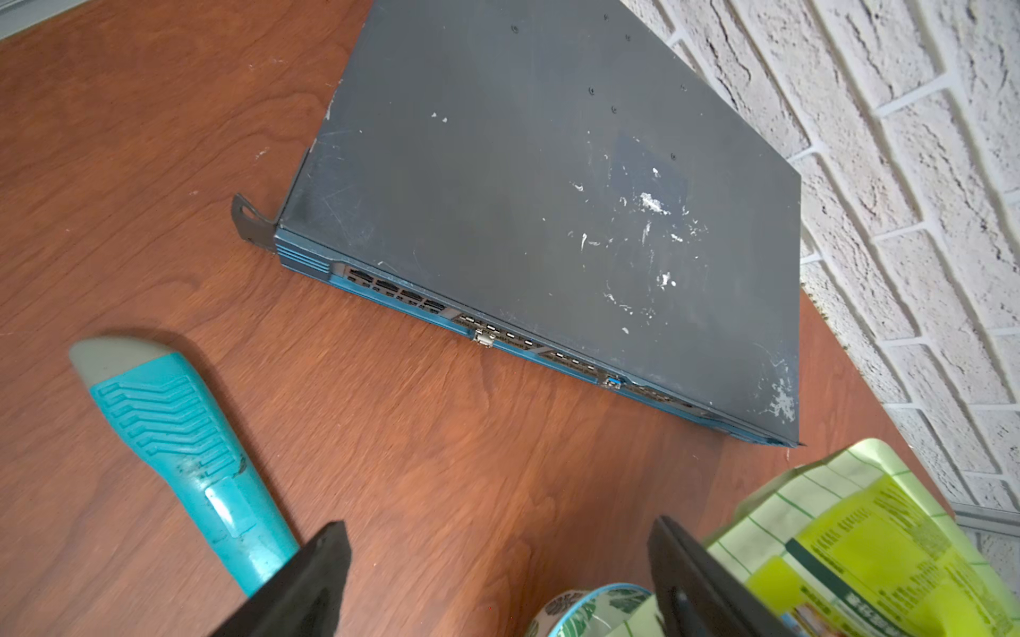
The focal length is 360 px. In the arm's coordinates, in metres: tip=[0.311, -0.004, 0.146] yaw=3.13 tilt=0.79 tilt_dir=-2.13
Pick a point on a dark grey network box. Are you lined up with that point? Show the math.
Dark grey network box: at (533, 189)
Going straight down, the gripper lands at: (396, 458)
Offset right in the picture ~ 0.068 m
Offset up in the picture ~ 0.157 m
Picture right, in the arm's axes = (cos(yaw), sin(yaw)) = (cos(3.13), sin(3.13)) = (-1.000, 0.012)
Picture up, in the arm's axes = (-sin(yaw), cos(yaw)) = (-0.012, -1.000)
Move = offset right * picture right + offset up * picture up = 0.068 * (-1.000, 0.012) + 0.157 * (-0.012, -1.000) = (-0.070, -0.156) m
Target = tip + move = (0.311, -0.004) + (-0.070, -0.156) = (0.241, -0.160) m
Length of the move = sqrt((-0.070)**2 + (-0.156)**2) = 0.171 m
Lined up (within 0.02 m)? 0.171 >= 0.02, so no
